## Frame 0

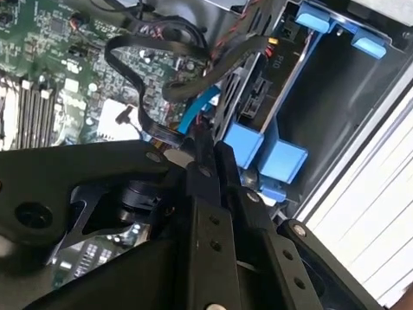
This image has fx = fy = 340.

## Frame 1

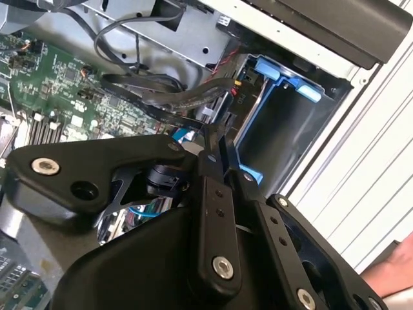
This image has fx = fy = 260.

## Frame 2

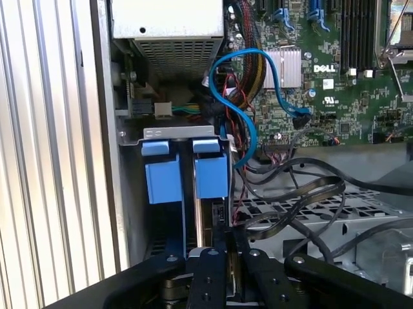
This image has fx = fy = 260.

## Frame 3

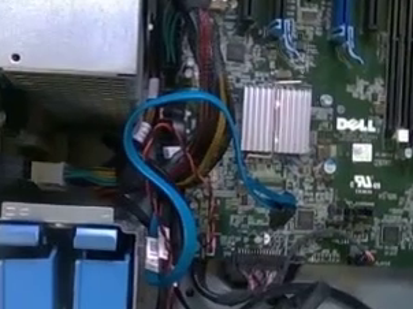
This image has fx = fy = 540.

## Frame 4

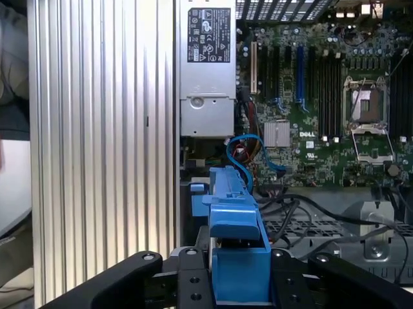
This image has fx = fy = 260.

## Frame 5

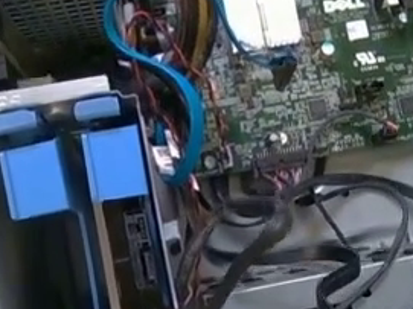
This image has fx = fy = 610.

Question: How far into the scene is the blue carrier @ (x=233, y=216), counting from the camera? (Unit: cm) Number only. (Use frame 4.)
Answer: 10.9

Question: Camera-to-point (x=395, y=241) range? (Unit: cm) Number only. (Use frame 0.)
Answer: 44.3

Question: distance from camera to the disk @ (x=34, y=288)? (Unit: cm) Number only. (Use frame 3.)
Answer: 20.5

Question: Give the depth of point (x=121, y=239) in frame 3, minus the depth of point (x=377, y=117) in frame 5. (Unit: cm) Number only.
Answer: -15.4

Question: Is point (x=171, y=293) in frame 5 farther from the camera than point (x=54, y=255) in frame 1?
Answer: yes

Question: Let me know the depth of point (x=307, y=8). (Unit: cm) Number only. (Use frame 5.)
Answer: 38.4

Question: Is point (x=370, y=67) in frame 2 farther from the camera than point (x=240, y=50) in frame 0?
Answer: yes

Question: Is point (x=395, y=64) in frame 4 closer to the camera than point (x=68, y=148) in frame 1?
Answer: no

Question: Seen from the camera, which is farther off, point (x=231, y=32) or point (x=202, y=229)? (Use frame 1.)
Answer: point (x=231, y=32)

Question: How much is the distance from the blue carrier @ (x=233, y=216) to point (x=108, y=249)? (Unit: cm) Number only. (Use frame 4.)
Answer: 43.0

